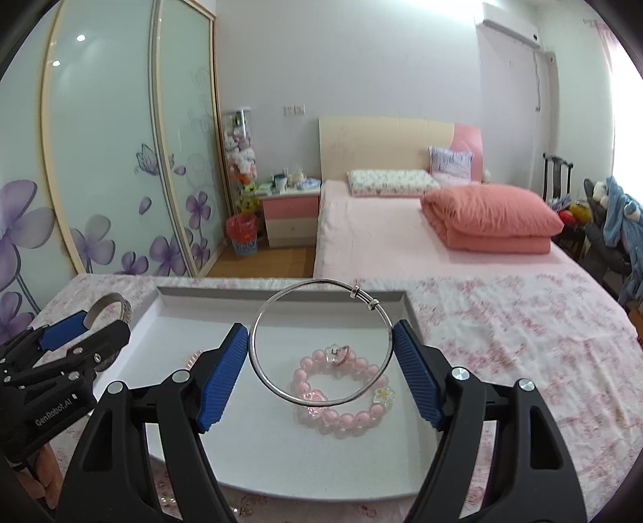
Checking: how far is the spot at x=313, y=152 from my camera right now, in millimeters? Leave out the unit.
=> 1967
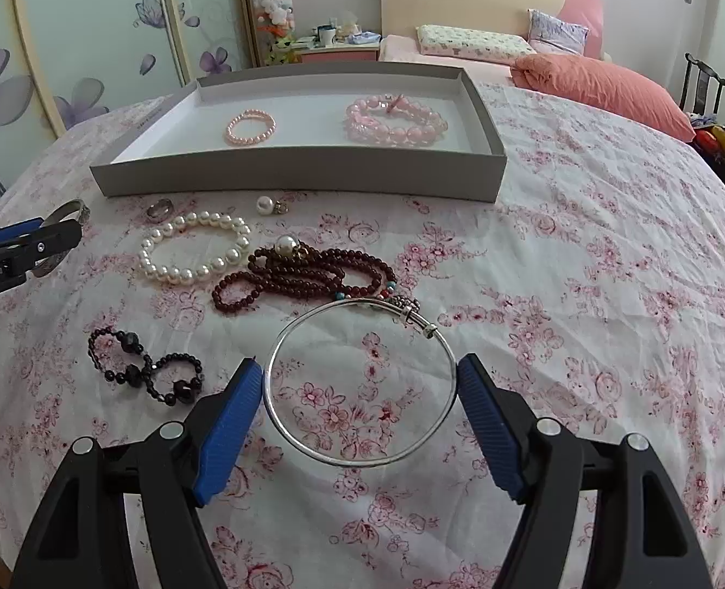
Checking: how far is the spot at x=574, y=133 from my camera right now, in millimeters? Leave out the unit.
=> 270
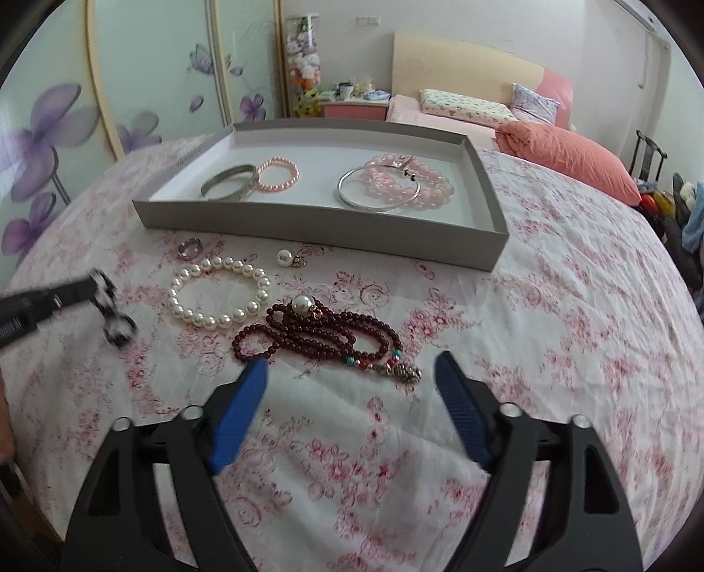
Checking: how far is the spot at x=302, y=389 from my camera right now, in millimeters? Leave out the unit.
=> 127
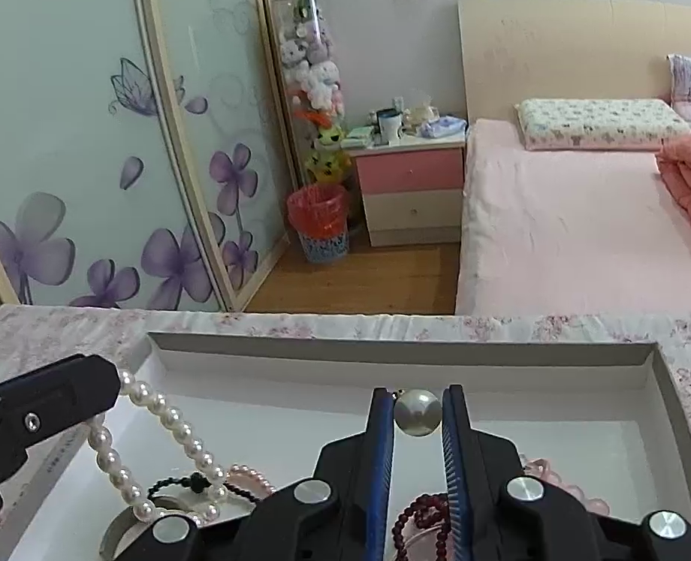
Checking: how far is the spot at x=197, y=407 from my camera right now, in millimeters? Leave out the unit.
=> 285
